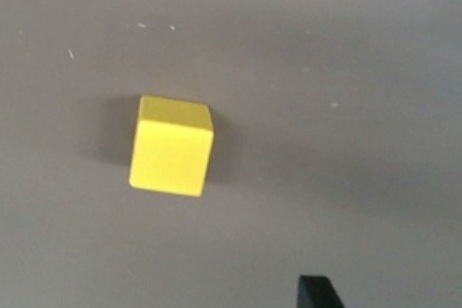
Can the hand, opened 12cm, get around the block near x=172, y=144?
Yes.

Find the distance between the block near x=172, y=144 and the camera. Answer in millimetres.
393mm.

